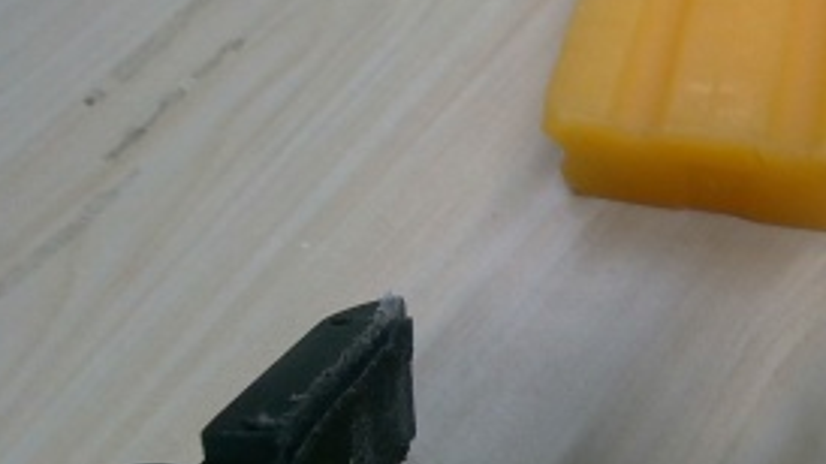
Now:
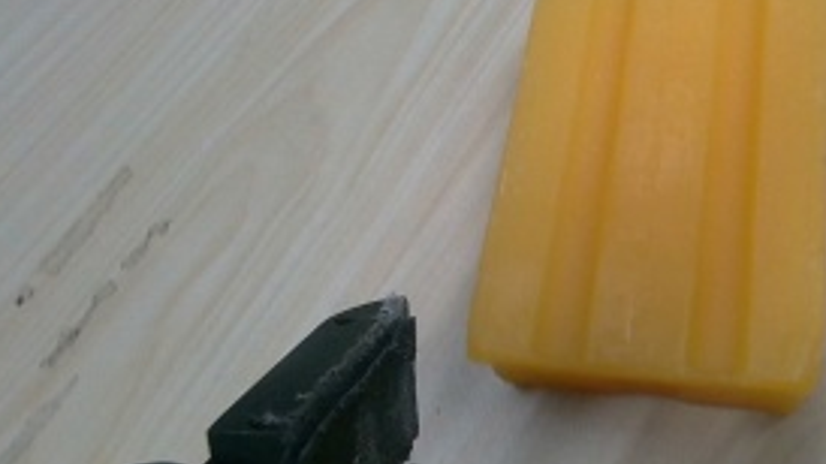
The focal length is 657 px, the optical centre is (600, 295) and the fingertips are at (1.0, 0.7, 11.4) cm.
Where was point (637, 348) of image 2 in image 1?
[717, 117]
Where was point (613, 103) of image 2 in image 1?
out of view
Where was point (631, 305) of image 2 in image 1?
[713, 83]
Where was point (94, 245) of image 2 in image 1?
[168, 57]
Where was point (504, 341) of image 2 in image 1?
[583, 107]
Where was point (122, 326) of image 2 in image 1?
[187, 128]
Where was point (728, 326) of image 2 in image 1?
[810, 105]
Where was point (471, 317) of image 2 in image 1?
[550, 94]
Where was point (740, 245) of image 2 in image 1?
out of view
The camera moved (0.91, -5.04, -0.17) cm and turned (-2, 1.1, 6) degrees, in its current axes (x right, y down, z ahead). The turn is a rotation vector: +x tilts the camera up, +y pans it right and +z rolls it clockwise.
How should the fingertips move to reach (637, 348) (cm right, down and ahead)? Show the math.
In image 1: (717, 117)
Lens distortion: small
Corrected for the turn = (717, 117) rotated by (2, -1.1, -6) degrees = (685, 82)
Parallax in y = 82 - 348 = -266 px
Pixels from centre = 82 - 295 = -213 px
Depth = (focal length * move down - pixels from centre * move ahead) / parallax = (657 * (-5.04) - (-213) * (-0.17)) / (-266) = (-3311.28 - 36.21) / (-266) = -3347.49 / (-266) = 12.6 cm
Right of the camera = (x - centre x) * depth / focal length = (637 - 600) * 12.6 / 657 = 0.7 cm
Down from the camera = (y - centre y) * depth / focal length = (348 - 295) * 12.6 / 657 = 1.0 cm
Offset = (right, down, depth) - fingertips = (0.7, 1.0, 12.6) - (1.0, 0.7, 11.4) = (-0.3, 0.3, 1.2) cm
If I closed now, would that point be between the fingertips? maybe
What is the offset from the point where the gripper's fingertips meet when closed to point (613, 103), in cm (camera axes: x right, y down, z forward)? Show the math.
In image 1: out of view, so can't triangulate
Estimated depth ~ 14.5 cm
Right of the camera = (x - centre x) * depth / focal length = (613 - 600) * 14.5 / 657 = 0.3 cm
Down from the camera = (y - centre y) * depth / focal length = (103 - 295) * 14.5 / 657 = -4.2 cm
Offset = (right, down, depth) - fingertips = (0.3, -4.2, 14.5) - (1.0, 0.7, 11.4) = (-0.7, -4.9, 3.1) cm
If I closed now, would that point be between the fingertips? no
